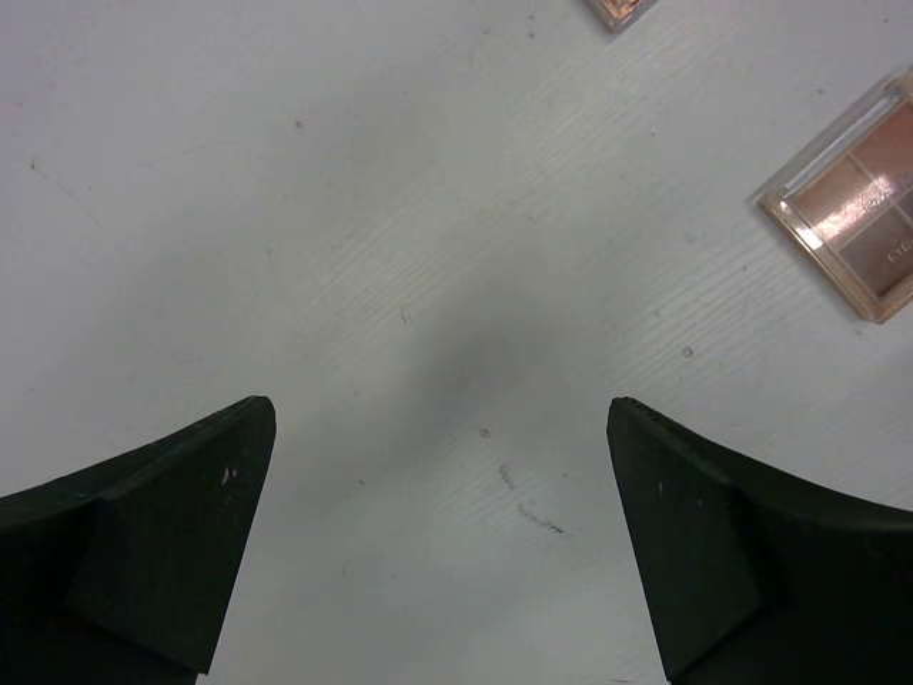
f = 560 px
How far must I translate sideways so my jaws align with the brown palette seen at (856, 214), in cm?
right 15.9 centimeters
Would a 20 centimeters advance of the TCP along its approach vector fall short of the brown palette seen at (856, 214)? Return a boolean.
false
